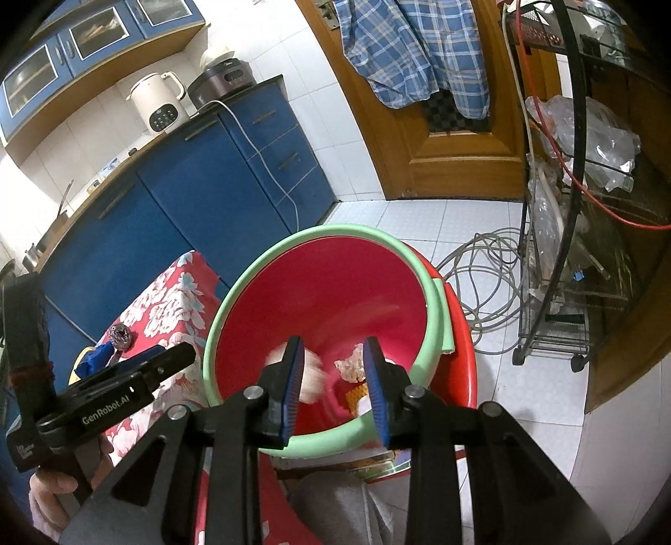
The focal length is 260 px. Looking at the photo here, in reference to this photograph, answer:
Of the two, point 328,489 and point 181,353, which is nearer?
point 181,353

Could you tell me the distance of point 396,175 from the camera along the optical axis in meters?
1.09

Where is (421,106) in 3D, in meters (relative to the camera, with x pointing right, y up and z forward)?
(0.332, 0.648, 0.780)

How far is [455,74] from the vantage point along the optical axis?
21.96 inches

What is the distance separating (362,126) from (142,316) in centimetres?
103.5

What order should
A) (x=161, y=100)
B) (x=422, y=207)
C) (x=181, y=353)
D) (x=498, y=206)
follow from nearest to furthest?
(x=181, y=353) < (x=161, y=100) < (x=498, y=206) < (x=422, y=207)

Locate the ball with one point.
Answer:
(312, 372)

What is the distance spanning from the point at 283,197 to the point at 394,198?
0.54m

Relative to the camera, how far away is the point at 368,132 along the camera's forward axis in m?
0.97

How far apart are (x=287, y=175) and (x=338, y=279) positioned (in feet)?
2.94

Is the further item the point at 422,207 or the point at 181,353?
the point at 422,207

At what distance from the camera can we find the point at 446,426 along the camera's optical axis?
2.37 inches

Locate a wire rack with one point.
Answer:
(579,252)

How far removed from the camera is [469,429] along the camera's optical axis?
63 mm

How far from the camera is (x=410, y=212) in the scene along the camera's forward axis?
112.1 centimetres

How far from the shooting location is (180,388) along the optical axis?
0.20 m

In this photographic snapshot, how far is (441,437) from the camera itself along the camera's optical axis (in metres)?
0.06

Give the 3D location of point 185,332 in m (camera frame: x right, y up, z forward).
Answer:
(-0.182, -0.067, 0.273)

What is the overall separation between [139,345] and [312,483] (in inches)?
12.41
